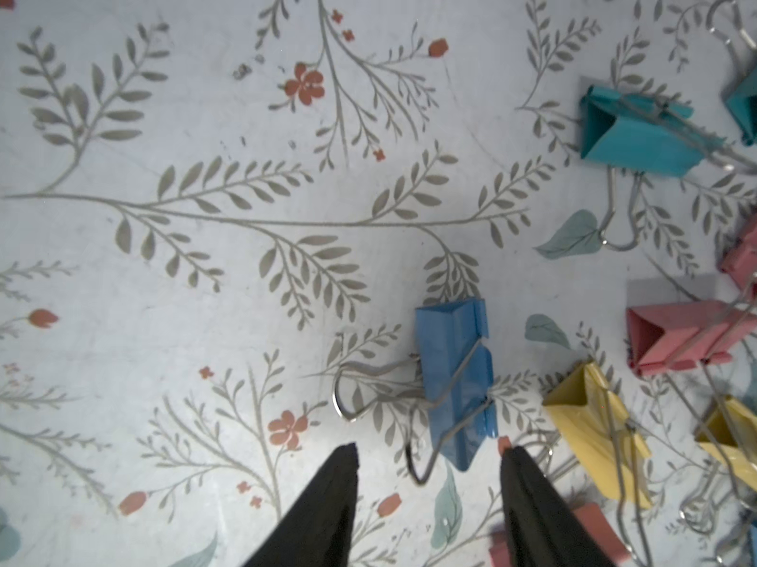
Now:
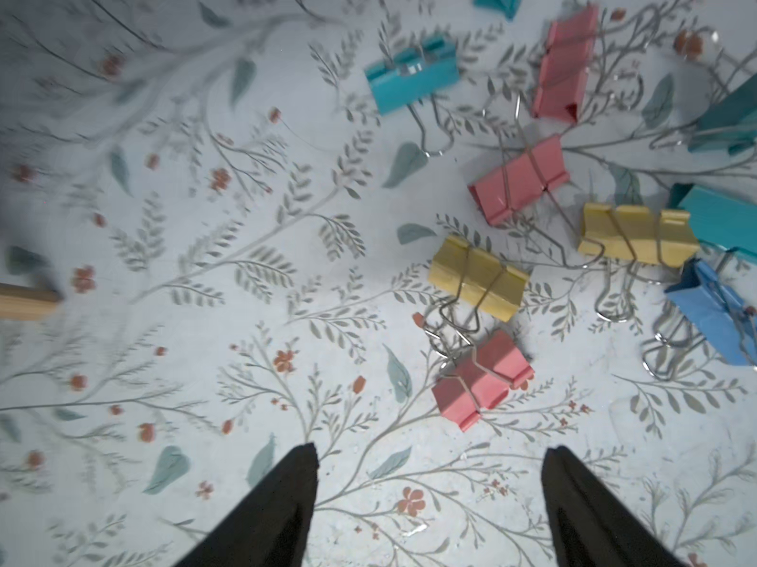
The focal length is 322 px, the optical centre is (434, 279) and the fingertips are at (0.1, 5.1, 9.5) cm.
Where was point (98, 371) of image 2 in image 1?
out of view
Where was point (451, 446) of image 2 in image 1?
out of view
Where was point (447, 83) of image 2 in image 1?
[665, 172]
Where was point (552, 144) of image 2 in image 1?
[750, 326]
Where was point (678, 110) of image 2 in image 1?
out of view
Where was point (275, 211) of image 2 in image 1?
[374, 193]
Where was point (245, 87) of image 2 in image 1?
out of view
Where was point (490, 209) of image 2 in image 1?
[652, 357]
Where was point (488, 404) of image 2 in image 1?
out of view
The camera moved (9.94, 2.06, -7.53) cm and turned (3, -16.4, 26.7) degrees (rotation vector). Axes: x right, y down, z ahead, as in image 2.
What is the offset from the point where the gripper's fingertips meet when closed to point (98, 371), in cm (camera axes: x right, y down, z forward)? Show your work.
In image 1: out of view, so can't triangulate
Depth by eye ≈ 20.1 cm
Right of the camera ≈ -21.0 cm
Down from the camera ≈ 5.4 cm
Offset = (right, down, depth) − fingertips = (-21.0, 5.4, 20.1) − (0.1, 5.1, 9.5) = (-21.1, 0.3, 10.6) cm
Between the fingers? no
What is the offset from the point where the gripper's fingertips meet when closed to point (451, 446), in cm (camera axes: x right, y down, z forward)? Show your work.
In image 1: out of view, so can't triangulate
Depth by eye ≈ 18.4 cm
Right of the camera ≈ 1.0 cm
Down from the camera ≈ 8.9 cm
Offset = (right, down, depth) − fingertips = (1.0, 8.9, 18.4) − (0.1, 5.1, 9.5) = (0.9, 3.8, 8.9) cm
Between the fingers? no
